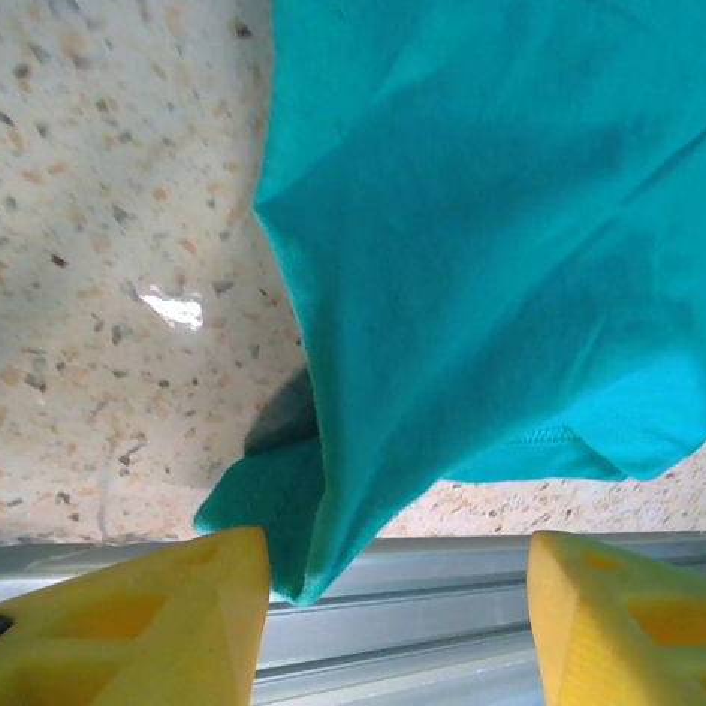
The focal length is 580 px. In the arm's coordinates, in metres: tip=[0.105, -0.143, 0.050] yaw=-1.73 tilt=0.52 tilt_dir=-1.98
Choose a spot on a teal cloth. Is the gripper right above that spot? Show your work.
Teal cloth: at (543, 204)
Where the gripper would land: (342, 475)
Gap right in the image ≈ 0.054 m
Gap up in the image ≈ 0.038 m
Image right, in the arm's axes = (cos(yaw), sin(yaw)) = (cos(-1.73), sin(-1.73)) = (-0.159, -0.987)
Image up, in the arm's axes = (-sin(yaw), cos(yaw)) = (0.987, -0.159)
Move = gap right × image right + gap up × image up = 0.054 × (-0.159, -0.987) + 0.038 × (0.987, -0.159) = (0.029, -0.059) m
New position = tip + move = (0.105, -0.143) + (0.029, -0.059) = (0.134, -0.202) m
Length of the move = √(0.029² + (-0.059)²) = 0.066 m
Lined up (within 0.02 m)? 0.066 ≥ 0.02, so no
